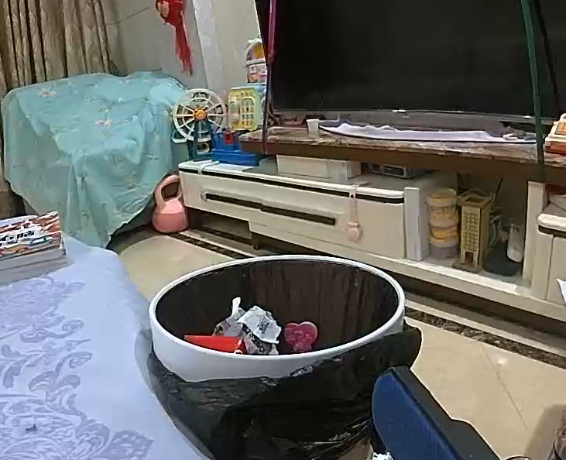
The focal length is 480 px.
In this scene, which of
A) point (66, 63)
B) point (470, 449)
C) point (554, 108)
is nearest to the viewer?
point (470, 449)

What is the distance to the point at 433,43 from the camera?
4.209 ft

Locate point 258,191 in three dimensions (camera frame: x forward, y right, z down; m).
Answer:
(1.766, -0.088, -0.141)

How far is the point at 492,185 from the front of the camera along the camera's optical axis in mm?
1306

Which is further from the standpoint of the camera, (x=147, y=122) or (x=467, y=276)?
(x=147, y=122)

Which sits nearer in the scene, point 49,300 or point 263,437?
point 263,437

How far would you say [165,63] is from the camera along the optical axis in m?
2.49

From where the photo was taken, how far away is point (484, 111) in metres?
1.25

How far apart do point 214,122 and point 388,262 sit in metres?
1.09

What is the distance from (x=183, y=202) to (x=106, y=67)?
133.9cm

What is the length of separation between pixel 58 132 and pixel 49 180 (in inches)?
9.29

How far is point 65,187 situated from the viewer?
1925 mm

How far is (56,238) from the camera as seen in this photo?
59.1 cm

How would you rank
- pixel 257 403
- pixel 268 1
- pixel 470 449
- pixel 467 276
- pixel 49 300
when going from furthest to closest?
pixel 268 1, pixel 467 276, pixel 49 300, pixel 257 403, pixel 470 449

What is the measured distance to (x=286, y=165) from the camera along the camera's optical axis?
5.534 ft

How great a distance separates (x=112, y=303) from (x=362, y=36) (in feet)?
4.26

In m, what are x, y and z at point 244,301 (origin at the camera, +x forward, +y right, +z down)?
(0.460, -0.037, 0.070)

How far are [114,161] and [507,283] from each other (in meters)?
1.62

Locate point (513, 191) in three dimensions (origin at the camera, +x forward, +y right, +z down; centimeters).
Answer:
(127.3, 68.1, -10.7)

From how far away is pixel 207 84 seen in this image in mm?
2231

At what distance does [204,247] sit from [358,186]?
798mm

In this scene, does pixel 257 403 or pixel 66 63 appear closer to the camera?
pixel 257 403

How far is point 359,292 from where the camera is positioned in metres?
0.43
